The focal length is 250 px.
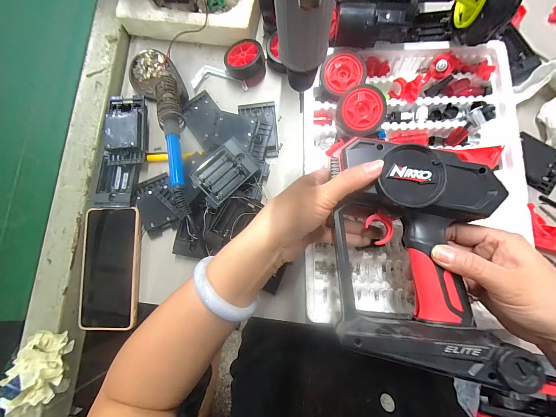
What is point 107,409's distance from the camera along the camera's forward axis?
225 mm

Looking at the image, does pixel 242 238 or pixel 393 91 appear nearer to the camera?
pixel 242 238

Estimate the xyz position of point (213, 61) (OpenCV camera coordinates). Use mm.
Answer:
(-99, -227, 391)

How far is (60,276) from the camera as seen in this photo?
344mm

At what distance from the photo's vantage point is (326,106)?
33.8 cm

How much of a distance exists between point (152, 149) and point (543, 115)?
53.7 cm

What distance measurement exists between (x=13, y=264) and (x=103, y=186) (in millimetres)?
165

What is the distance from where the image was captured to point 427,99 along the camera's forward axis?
326 millimetres

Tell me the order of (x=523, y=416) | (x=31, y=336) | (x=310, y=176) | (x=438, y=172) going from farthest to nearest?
(x=523, y=416) → (x=31, y=336) → (x=310, y=176) → (x=438, y=172)

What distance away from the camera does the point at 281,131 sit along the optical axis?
369 millimetres

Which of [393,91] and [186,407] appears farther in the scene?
[186,407]

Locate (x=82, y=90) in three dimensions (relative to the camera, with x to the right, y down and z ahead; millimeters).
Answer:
(-295, -178, 382)

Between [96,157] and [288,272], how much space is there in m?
0.32

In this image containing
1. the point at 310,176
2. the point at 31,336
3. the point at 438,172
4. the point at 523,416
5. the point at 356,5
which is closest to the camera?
the point at 438,172

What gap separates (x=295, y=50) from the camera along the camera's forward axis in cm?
16.1

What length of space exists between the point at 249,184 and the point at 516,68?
394mm

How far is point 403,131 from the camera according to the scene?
324 mm

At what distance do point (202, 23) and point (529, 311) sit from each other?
47.6 cm

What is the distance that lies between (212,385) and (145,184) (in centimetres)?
58.2

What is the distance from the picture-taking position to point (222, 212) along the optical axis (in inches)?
13.01

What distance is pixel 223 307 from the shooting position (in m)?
0.22

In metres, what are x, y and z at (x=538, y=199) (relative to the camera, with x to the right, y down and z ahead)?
(0.335, -0.011, 0.327)

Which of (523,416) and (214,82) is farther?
(523,416)
